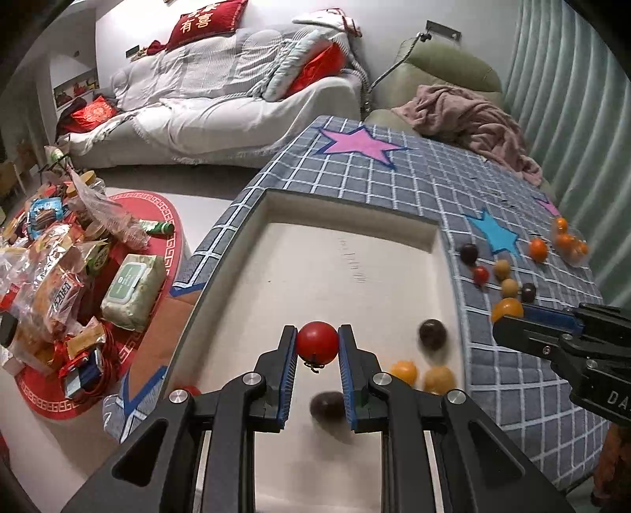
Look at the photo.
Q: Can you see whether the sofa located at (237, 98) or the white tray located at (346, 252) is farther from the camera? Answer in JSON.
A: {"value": "sofa"}
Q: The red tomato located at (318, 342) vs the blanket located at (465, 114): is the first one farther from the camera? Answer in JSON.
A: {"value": false}
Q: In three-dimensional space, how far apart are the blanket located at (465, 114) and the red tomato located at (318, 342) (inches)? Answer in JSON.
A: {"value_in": 43.4}
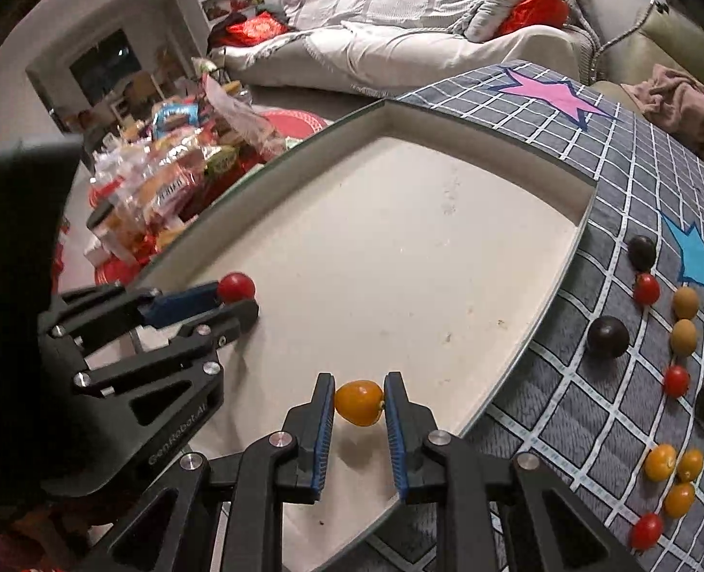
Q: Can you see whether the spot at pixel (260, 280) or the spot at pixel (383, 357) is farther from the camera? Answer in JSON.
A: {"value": "spot at pixel (260, 280)"}
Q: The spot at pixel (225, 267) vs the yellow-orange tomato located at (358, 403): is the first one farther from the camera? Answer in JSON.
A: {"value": true}
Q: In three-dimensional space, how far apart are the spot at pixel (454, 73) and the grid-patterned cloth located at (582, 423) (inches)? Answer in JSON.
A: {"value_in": 44.1}
